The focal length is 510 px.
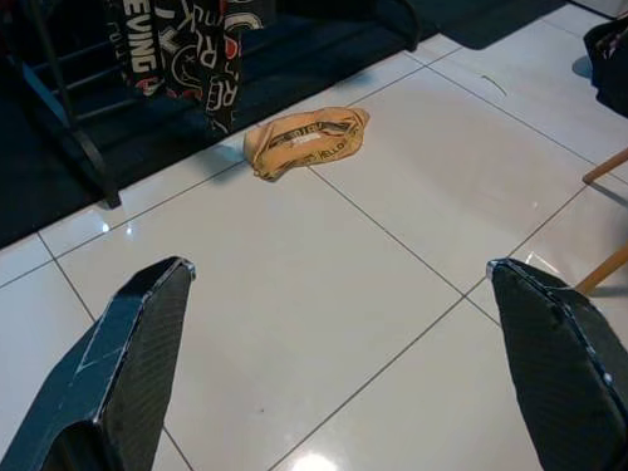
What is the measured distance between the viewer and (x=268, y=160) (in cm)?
117.5

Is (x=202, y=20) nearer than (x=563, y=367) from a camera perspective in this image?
No

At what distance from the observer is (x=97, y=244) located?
3.307ft

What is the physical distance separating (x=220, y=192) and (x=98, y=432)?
3.537ft

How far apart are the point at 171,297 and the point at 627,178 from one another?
142.0 cm

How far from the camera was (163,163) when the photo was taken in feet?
3.807

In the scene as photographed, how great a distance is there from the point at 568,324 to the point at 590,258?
115.4 centimetres

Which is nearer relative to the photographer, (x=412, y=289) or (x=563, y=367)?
(x=563, y=367)

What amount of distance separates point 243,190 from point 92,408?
1.083 meters

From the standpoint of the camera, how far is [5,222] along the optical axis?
101.1 cm

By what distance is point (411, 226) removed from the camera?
1.111 metres

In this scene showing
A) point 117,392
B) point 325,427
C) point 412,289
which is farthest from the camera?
point 412,289

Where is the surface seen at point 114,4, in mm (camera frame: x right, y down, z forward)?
(-383, -445, 963)

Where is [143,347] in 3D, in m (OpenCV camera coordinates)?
(-0.027, 0.018, 0.081)

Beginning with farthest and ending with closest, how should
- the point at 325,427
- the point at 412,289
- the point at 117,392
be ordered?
the point at 412,289, the point at 325,427, the point at 117,392

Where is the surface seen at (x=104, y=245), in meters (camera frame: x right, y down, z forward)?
(-0.411, 0.020, 1.008)

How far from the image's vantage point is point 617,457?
0.227 ft

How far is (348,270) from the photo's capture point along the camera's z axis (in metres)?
1.024

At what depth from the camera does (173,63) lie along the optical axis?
1.027 meters

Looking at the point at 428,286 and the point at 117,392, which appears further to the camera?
the point at 428,286

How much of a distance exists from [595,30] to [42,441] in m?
1.748

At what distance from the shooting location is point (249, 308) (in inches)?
37.48

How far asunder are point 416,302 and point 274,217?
1.113ft
